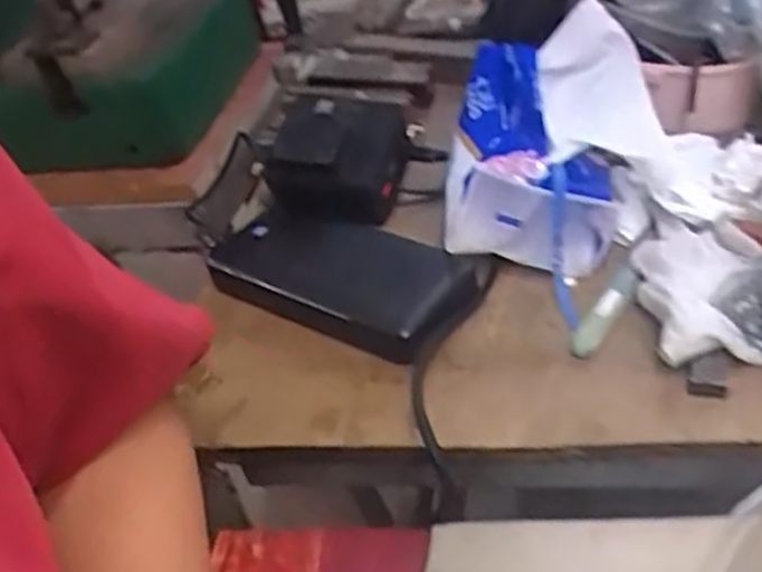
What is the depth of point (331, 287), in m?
0.450
